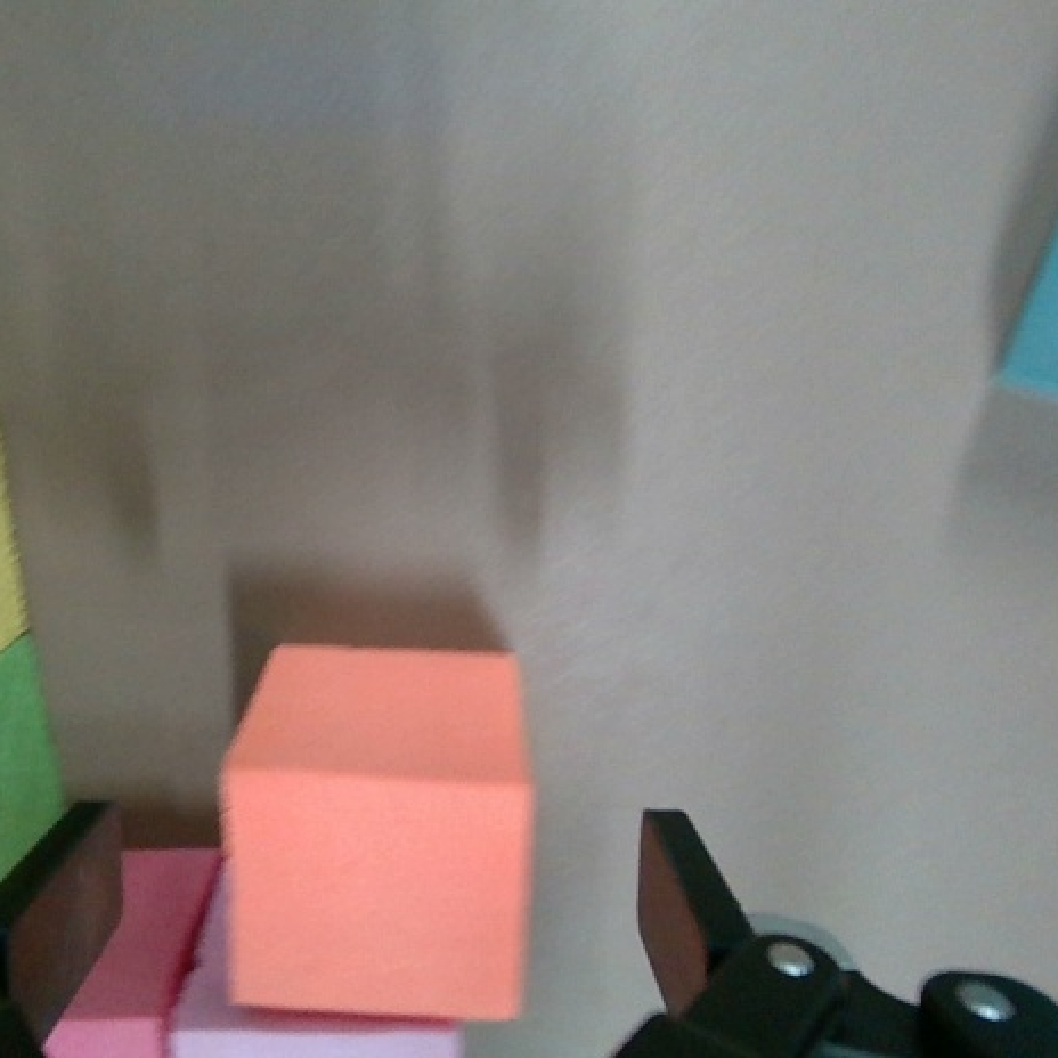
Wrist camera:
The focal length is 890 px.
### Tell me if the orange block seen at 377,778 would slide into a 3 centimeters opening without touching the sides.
No

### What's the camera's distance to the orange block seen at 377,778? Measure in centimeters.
Approx. 16.4 centimeters

